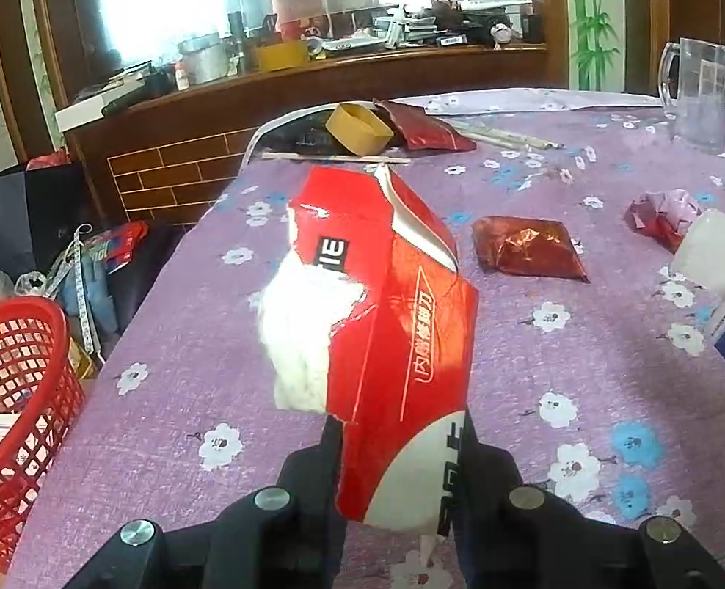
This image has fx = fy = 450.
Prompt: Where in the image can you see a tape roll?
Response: x=359, y=128

